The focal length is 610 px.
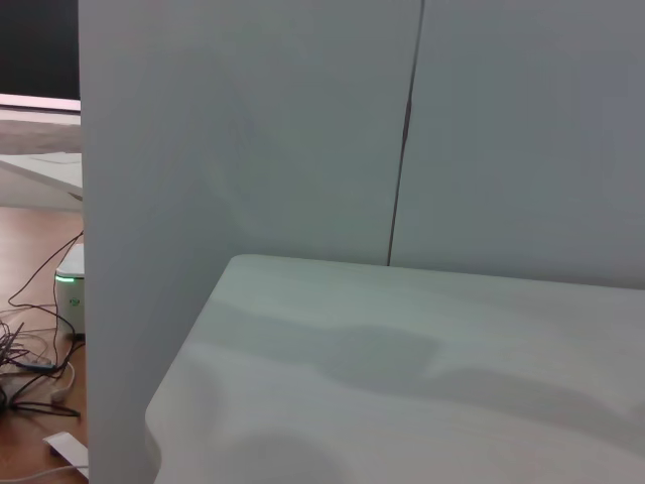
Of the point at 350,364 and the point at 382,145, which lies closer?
the point at 350,364

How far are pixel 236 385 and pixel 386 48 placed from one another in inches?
15.99

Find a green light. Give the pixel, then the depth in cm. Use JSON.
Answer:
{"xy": [65, 279], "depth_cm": 197.6}

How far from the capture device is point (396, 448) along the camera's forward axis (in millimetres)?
402

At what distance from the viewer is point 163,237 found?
0.741m

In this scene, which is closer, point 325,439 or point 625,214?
point 325,439

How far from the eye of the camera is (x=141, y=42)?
67.1cm

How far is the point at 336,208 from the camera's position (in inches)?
28.54

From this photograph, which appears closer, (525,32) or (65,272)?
(525,32)

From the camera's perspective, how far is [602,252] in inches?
28.97

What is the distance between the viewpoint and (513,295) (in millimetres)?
686

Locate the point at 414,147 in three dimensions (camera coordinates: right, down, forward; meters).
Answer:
(0.098, -0.110, 0.701)

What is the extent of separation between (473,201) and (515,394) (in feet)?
0.955

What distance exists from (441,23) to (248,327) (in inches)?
15.09

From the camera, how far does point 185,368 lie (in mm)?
465

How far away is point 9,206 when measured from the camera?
3.145m

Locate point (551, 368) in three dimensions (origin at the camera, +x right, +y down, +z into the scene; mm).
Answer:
(192, 108, 531)

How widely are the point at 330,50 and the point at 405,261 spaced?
26.2 cm
